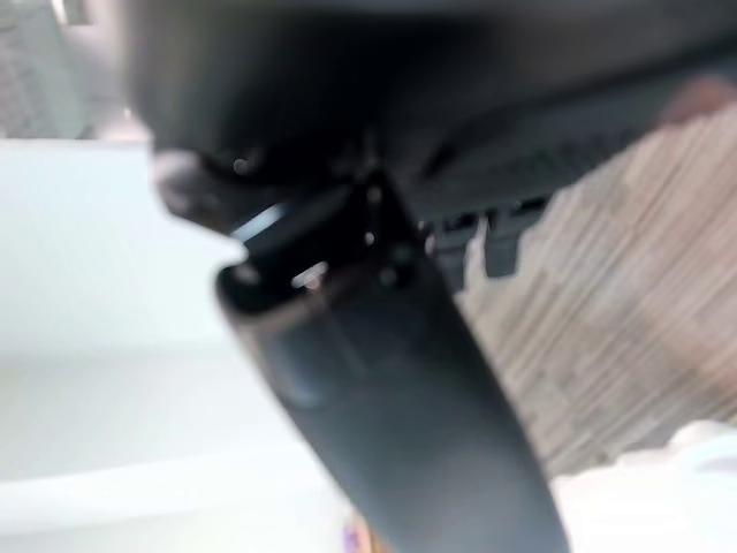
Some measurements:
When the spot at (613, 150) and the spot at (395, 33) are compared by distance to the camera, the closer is the spot at (395, 33).
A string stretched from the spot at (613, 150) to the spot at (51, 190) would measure 199.7 cm.
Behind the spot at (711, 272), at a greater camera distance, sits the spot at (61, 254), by 94.2 cm.
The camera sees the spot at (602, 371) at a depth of 91.0 cm.
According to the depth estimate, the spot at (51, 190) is 146.0 cm from the camera.
